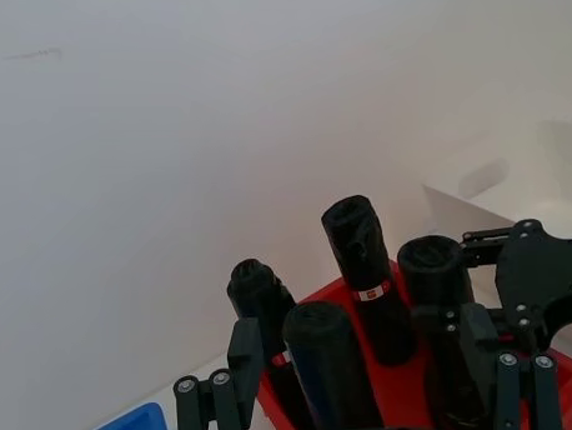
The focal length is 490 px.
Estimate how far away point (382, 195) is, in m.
0.610
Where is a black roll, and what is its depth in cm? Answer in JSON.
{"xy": [320, 335], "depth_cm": 27.2}
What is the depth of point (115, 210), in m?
0.463
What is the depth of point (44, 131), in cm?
42.4
